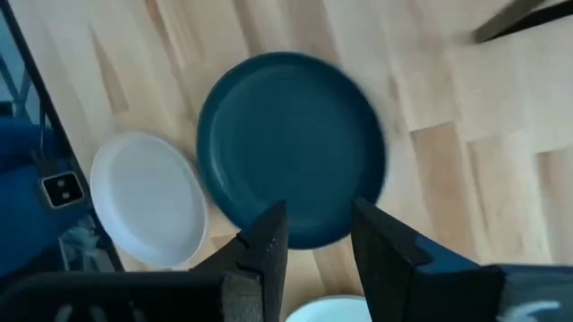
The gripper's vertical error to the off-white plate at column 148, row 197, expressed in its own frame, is 12.9 centimetres down.
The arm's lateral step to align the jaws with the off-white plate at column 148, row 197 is 20.8 centimetres left.
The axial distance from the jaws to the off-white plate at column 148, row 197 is 25.7 centimetres.
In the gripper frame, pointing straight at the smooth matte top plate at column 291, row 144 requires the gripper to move down.
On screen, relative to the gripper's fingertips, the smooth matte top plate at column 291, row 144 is higher.
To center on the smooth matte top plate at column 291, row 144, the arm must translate left.
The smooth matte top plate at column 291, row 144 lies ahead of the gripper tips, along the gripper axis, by 19.7 centimetres.
